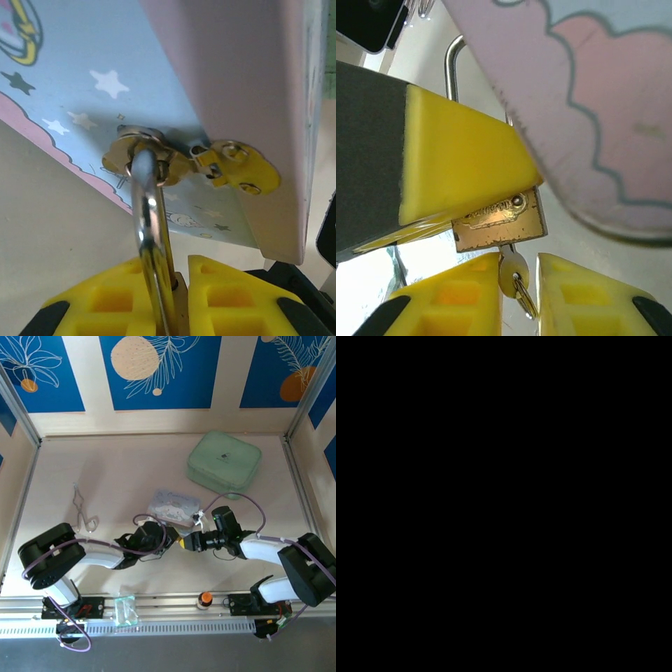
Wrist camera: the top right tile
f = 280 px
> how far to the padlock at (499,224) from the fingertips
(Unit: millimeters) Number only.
20
